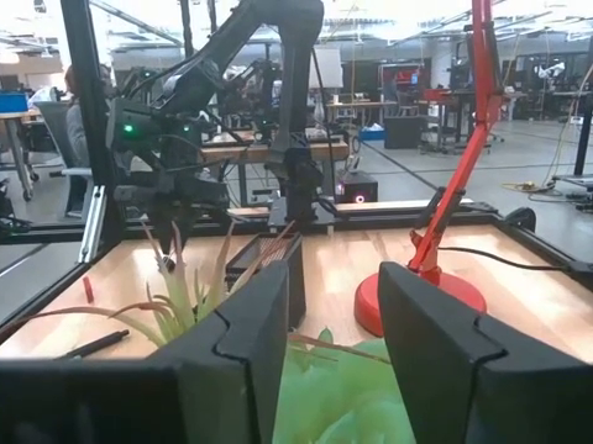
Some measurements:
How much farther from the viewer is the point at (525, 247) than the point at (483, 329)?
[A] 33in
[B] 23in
B

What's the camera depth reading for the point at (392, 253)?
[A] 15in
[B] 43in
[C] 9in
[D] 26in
D

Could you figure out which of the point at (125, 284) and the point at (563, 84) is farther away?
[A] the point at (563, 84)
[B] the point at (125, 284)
A

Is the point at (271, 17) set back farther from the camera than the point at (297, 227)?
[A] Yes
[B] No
B

